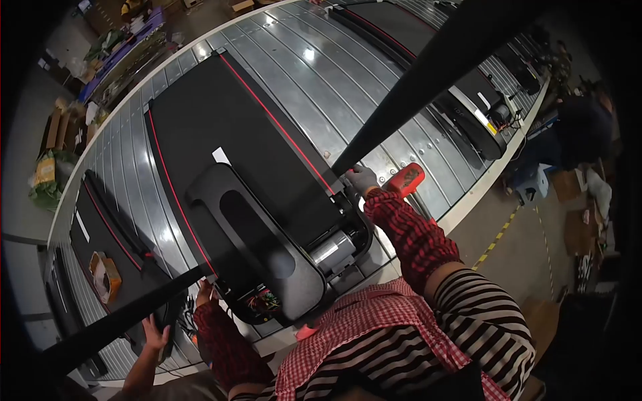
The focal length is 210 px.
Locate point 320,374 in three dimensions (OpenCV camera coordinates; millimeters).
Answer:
(5, 215, 194)

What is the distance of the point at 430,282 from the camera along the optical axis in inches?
10.70

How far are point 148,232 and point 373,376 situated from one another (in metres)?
0.877

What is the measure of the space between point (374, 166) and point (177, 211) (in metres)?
0.664

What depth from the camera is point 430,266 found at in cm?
28.9

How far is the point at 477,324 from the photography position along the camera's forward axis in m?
0.133

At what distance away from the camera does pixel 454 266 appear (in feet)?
0.843

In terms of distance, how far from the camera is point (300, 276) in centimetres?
47.9

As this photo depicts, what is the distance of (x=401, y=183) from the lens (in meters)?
0.571

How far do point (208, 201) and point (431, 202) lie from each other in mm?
705

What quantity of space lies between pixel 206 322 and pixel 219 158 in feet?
1.537

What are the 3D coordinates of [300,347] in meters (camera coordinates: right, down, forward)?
(-0.024, 0.227, 0.269)

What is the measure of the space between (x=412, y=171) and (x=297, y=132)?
1.213 ft

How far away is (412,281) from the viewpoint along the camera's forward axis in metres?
0.321

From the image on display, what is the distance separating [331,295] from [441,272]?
0.399 m

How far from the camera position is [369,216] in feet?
1.514

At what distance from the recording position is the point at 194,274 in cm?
50.8

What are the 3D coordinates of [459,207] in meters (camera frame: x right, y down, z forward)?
(0.533, 0.011, 0.626)
